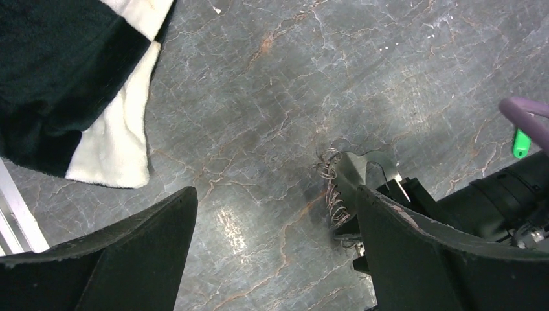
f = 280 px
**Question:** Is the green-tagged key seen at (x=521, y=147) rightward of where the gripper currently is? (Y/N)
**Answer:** Y

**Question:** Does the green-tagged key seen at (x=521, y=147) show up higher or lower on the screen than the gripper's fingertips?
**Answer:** higher

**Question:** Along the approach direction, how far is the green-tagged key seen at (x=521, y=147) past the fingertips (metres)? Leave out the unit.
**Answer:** 0.153

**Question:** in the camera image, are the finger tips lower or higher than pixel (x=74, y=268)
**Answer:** higher

